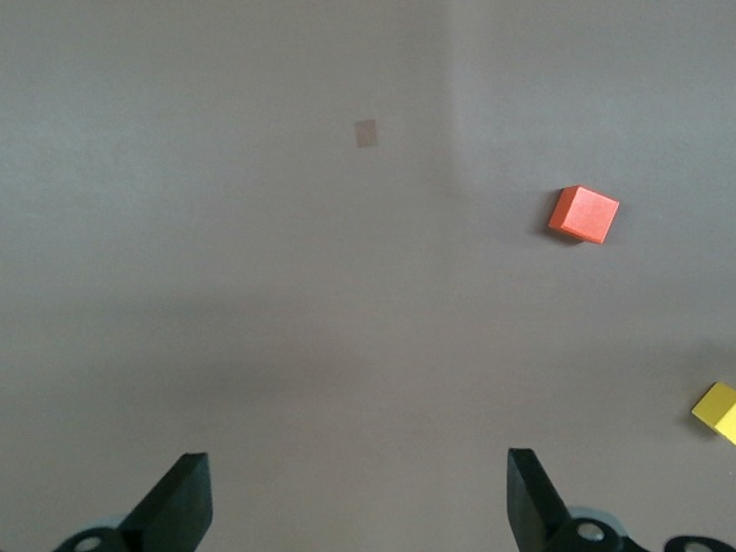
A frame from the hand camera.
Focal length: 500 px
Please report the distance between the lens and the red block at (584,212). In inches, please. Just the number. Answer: 21.3
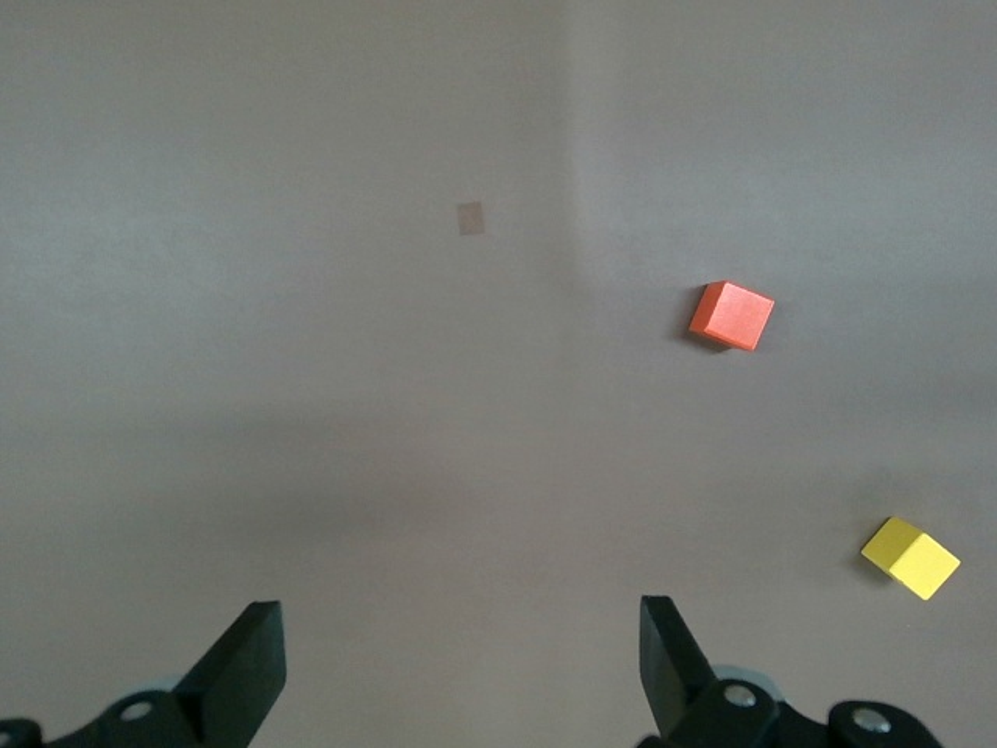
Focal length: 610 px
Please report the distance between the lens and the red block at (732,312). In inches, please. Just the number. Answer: 21.3
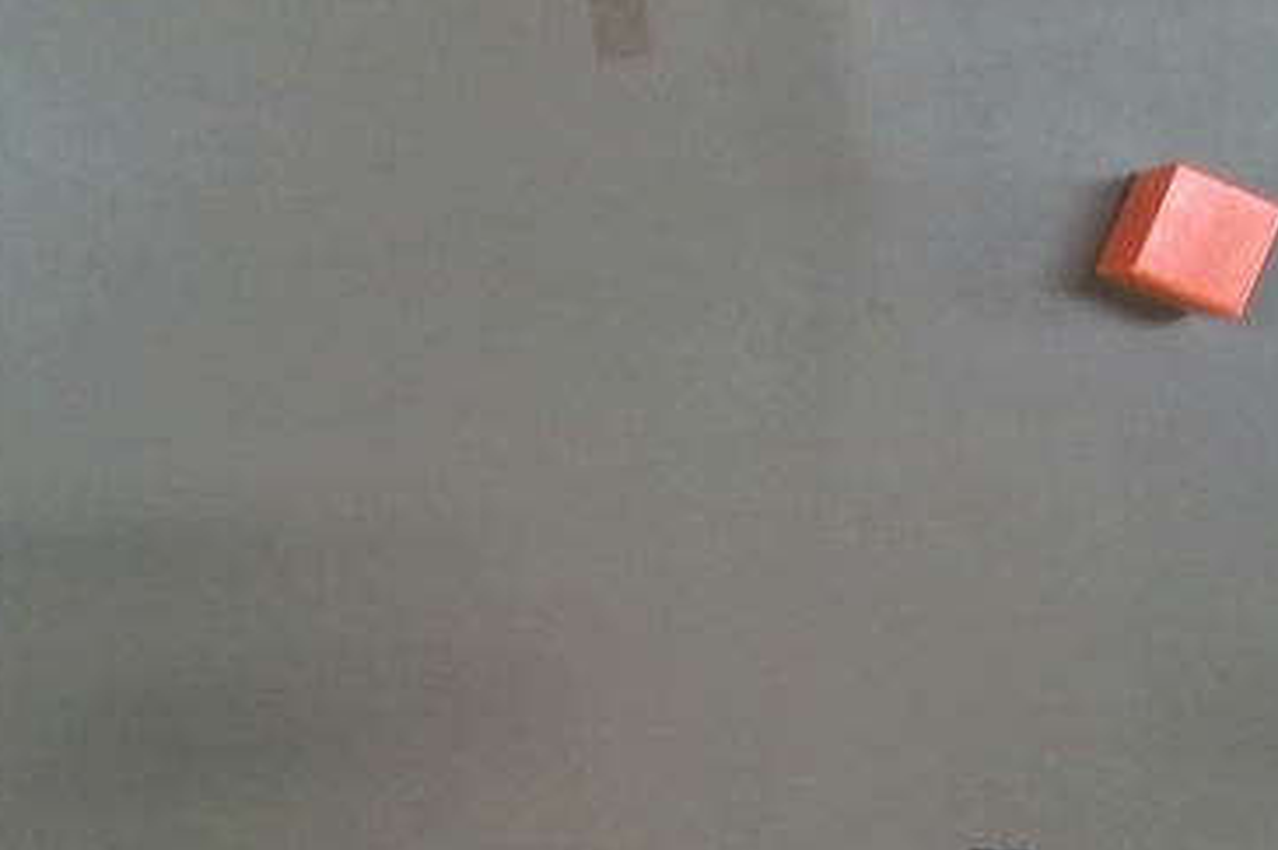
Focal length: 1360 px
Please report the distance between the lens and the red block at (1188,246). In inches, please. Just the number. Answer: 21.8
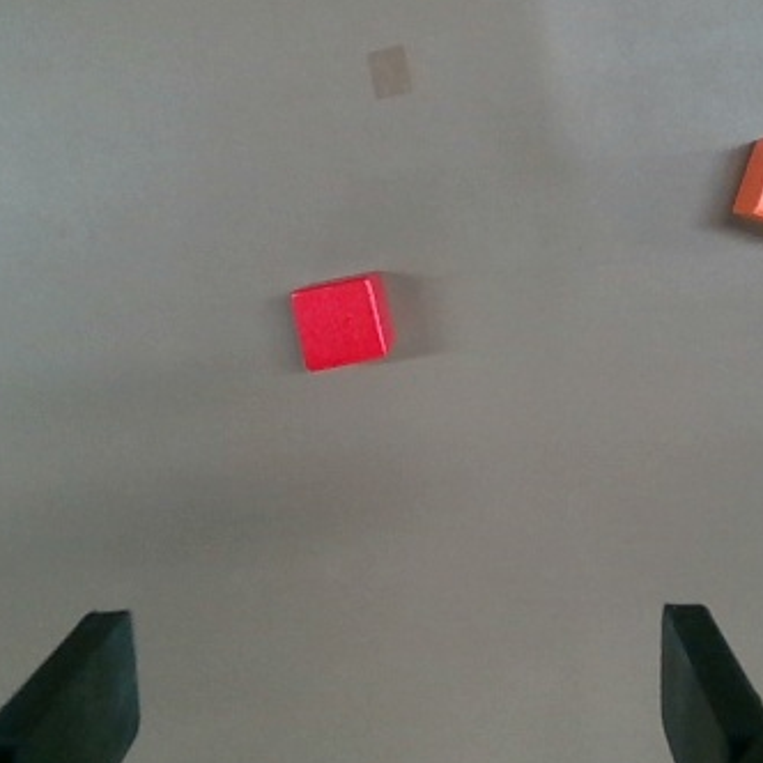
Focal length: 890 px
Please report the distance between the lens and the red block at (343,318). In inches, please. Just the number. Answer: 21.1
